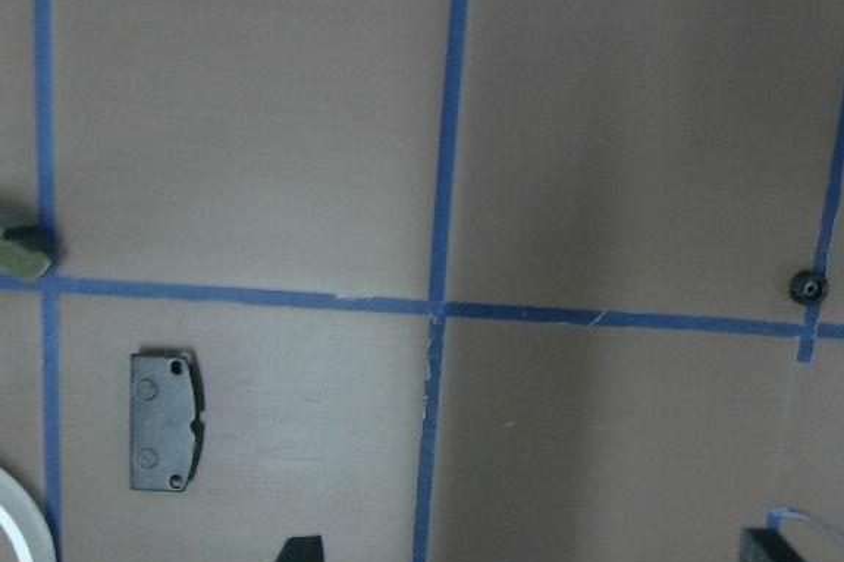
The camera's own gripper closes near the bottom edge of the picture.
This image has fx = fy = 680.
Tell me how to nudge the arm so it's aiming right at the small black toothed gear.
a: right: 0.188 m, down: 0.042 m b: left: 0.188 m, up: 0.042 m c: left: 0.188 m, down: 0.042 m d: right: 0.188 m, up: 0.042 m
d
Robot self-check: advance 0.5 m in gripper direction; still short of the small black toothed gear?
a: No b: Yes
a
